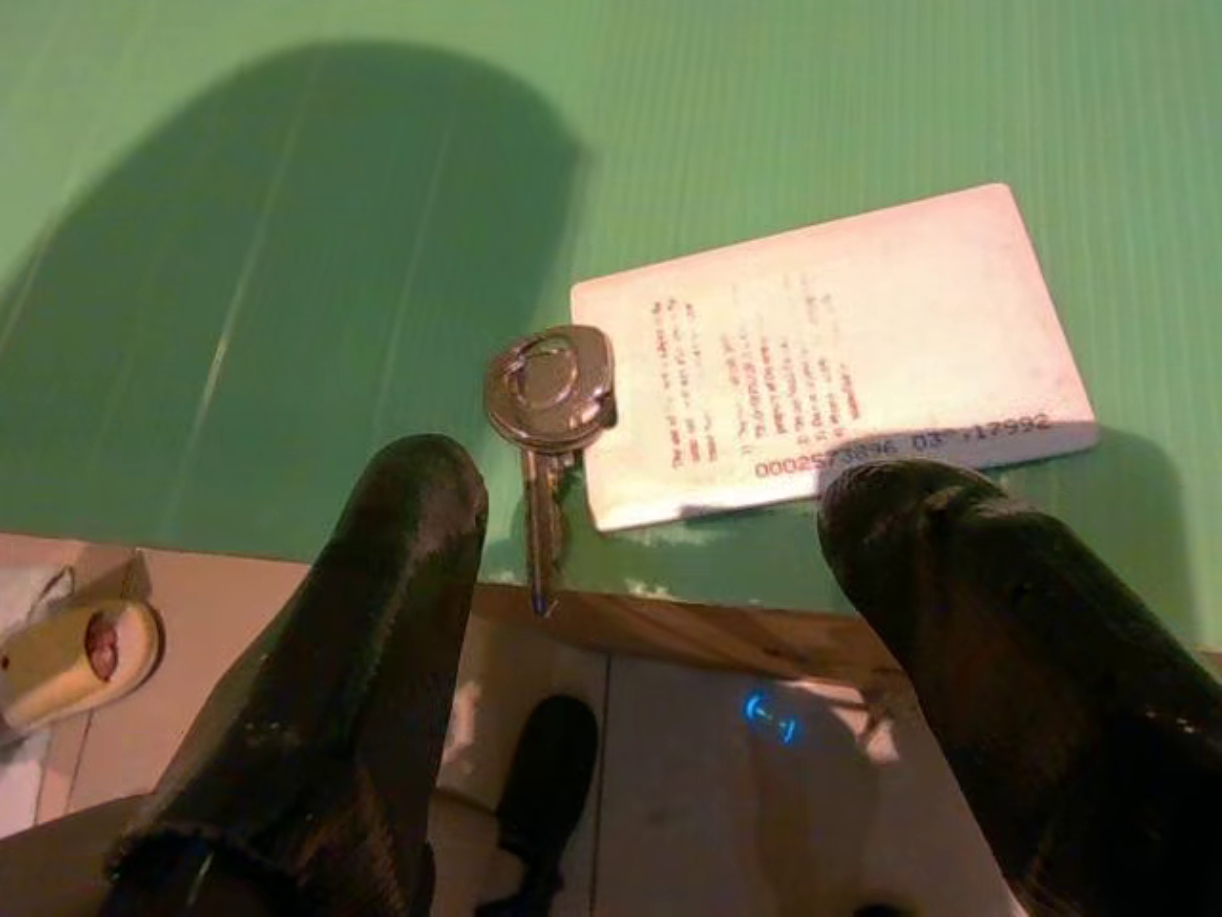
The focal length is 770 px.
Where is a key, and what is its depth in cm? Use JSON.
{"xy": [547, 413], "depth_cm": 15.1}
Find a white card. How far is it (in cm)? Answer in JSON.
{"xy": [841, 354], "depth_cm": 14.1}
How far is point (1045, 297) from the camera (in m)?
0.137
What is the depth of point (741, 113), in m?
0.177
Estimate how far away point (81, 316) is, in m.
0.210
